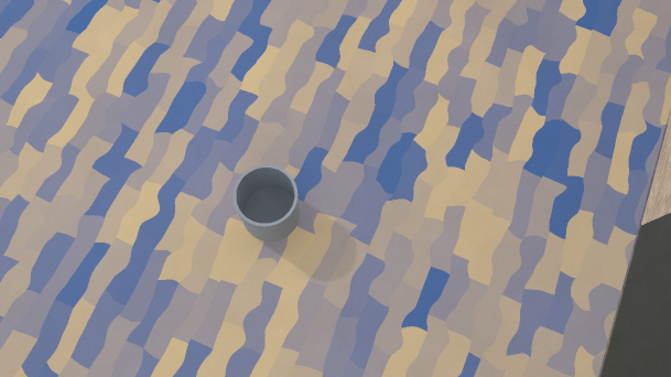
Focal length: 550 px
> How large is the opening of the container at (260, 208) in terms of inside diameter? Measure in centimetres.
3.3 centimetres
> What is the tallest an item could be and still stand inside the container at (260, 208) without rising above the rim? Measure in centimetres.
3.5 centimetres
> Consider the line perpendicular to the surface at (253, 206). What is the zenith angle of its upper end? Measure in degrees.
0 deg
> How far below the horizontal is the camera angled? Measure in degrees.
72 deg
